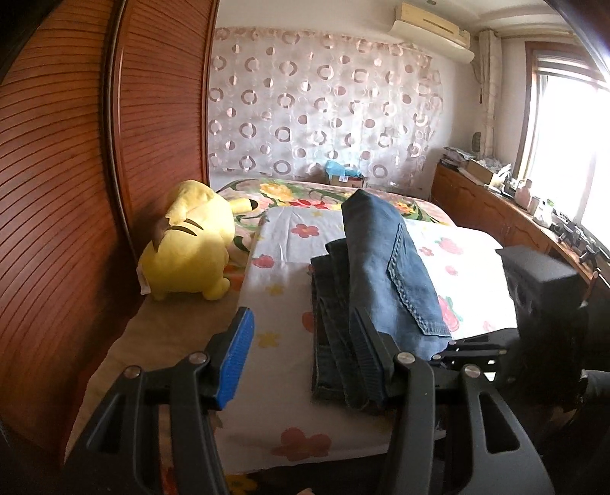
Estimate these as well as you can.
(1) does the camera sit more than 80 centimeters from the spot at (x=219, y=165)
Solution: yes
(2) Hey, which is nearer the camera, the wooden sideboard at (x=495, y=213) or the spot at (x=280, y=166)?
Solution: I'd say the wooden sideboard at (x=495, y=213).
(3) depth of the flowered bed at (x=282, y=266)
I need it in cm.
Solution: Its depth is about 35.6 centimeters.
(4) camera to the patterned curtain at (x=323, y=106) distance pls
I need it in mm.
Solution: Somewhere near 1753 millimeters.
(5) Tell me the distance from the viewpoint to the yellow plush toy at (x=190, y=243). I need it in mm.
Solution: 497 millimeters, roughly.
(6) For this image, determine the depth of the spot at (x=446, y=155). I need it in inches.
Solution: About 75.2 inches.
